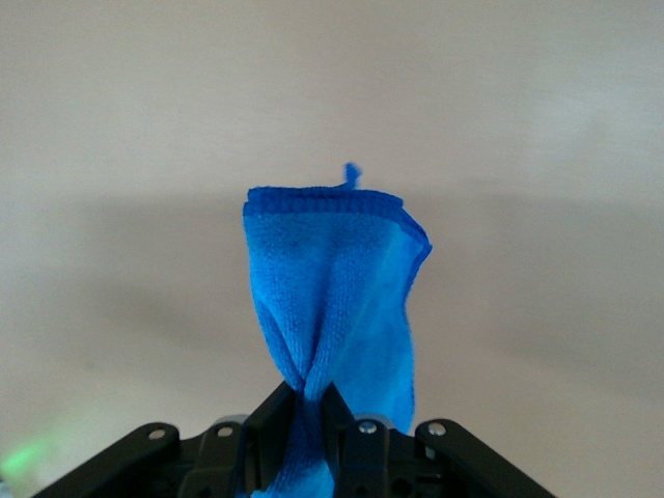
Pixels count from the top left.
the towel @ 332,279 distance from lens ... 14.7 cm
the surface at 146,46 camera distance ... 46.0 cm
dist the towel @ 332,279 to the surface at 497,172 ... 25.9 cm
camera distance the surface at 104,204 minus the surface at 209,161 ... 7.4 cm
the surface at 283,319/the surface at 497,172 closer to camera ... the surface at 283,319
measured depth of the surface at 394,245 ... 15.0 cm
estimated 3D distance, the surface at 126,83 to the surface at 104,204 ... 15.9 cm
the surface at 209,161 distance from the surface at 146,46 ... 15.4 cm
